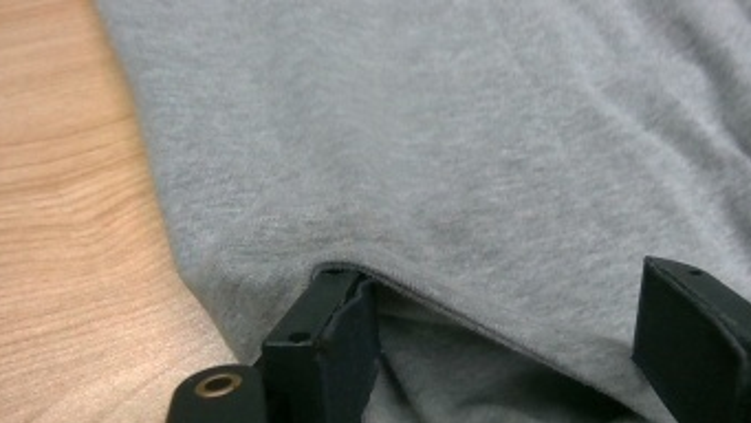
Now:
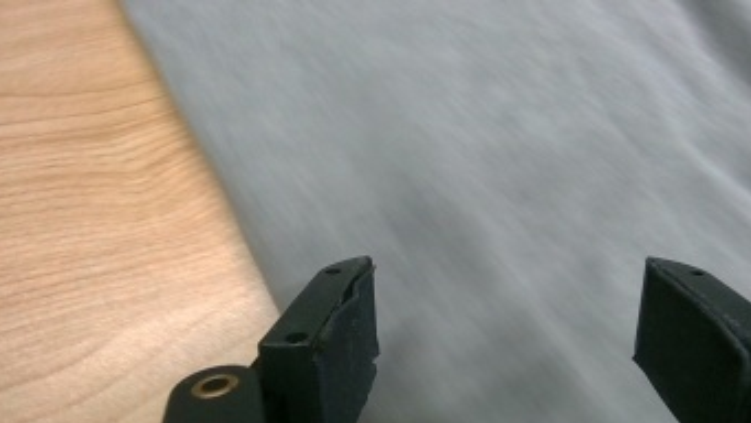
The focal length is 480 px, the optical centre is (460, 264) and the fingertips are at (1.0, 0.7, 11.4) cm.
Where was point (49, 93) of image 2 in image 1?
out of view
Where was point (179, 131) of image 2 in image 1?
[133, 176]
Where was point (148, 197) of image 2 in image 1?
[96, 249]
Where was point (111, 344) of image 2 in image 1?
[50, 412]
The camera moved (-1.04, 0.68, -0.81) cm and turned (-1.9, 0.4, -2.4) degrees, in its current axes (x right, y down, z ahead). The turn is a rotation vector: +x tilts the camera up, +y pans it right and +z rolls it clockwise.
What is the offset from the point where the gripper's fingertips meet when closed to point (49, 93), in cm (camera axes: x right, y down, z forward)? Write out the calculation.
Match in image 1: out of view, so can't triangulate
Estimated depth ≈ 14.8 cm
Right of the camera = (x − centre x) × depth ÷ focal length = (49 − 460) × 14.8 ÷ 480 = -12.7 cm
Down from the camera = (y − centre y) × depth ÷ focal length = (93 − 264) × 14.8 ÷ 480 = -5.3 cm
From the fingertips = (right, down, depth) − fingertips = (-12.7, -5.3, 14.8) − (1.0, 0.7, 11.4) = (-13.7, -6.0, 3.4) cm
If I closed now, would that point be between the fingertips? no
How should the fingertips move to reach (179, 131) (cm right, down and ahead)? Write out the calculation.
Match in image 1: (133, 176)
Lens distortion: small
With the camera's turn undone = (133, 176) rotated by (1.9, -0.4, 2.4) degrees = (130, 145)
Shift in x = 130 − 179 = -49 px
Pixels from centre = 130 − 460 = -330 px
Depth = (focal length × move right − pixels from centre × move ahead) ÷ shift = (480 × (-1.04) − (-330) × (-0.81)) ÷ (-49) = (-499.2 − 267.3) ÷ (-49) = -766.5 ÷ (-49) = 15.6 cm
Right of the camera = (x − centre x) × depth ÷ focal length = (179 − 460) × 15.6 ÷ 480 = -9.1 cm
Down from the camera = (y − centre y) × depth ÷ focal length = (131 − 264) × 15.6 ÷ 480 = -4.3 cm
From the fingertips = (right, down, depth) − fingertips = (-9.1, -4.3, 15.6) − (1.0, 0.7, 11.4) = (-10.1, -5.0, 4.2) cm
If I closed now, would that point be between the fingertips? no
